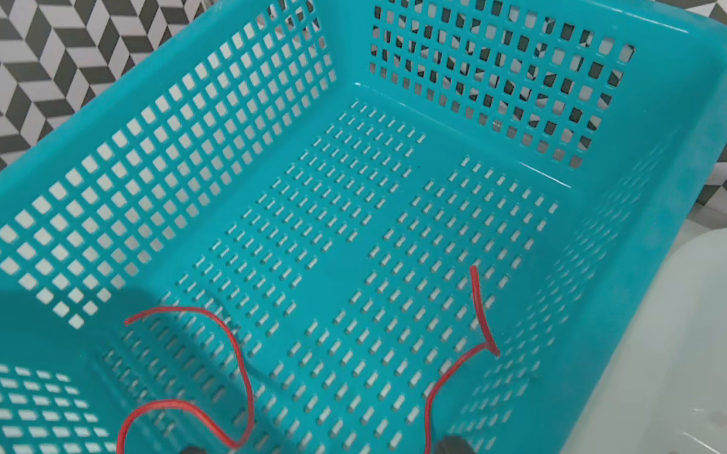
What distance is there between the teal basket @ [650, 201] and the surface at [114, 392]? Around 309 millimeters, point to point.
Any idea how far the surface at [404, 213] is from the surface at [87, 259]? 223 millimeters
how far away is the surface at [73, 219] from the surface at [106, 6] The distance is about 252 millimeters.
